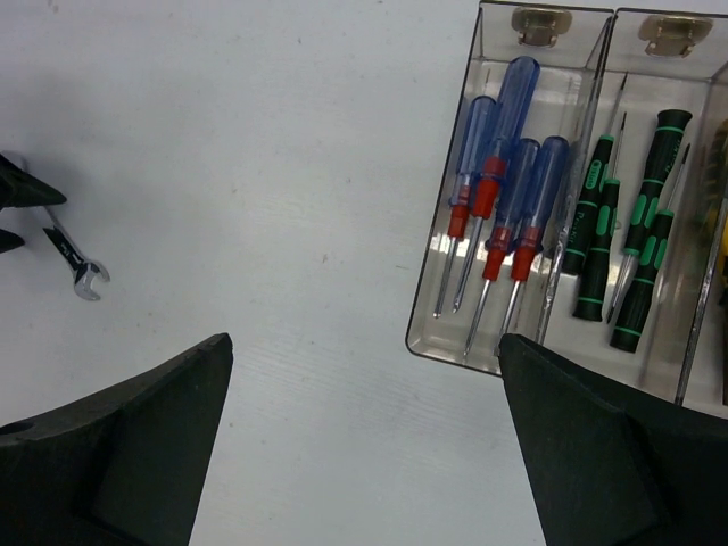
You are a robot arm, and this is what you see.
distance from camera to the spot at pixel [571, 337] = 31.1 cm
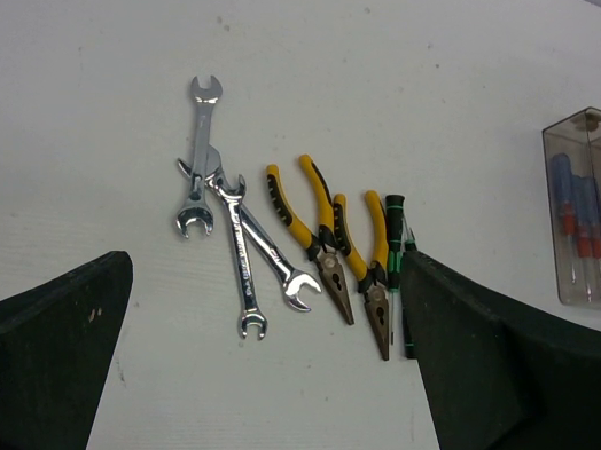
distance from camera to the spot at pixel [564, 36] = 65.2 cm
